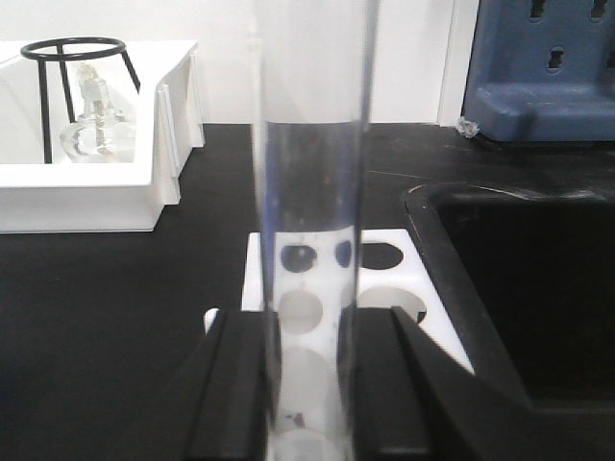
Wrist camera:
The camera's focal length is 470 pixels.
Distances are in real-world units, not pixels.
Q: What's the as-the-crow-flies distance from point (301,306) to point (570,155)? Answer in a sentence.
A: Measured in 3D, the distance from point (301,306) to point (570,155) is 52.0 cm.
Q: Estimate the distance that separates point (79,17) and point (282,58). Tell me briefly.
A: distance from point (79,17) to point (282,58) is roughly 58.5 cm
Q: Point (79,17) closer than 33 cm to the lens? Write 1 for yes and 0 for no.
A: 0
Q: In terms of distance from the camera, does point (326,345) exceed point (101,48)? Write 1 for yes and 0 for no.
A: 0
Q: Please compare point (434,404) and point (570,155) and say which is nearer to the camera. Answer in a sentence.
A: Comparing point (434,404) with point (570,155), the nearer to the camera is point (434,404).
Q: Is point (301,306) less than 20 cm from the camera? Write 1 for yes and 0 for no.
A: 1
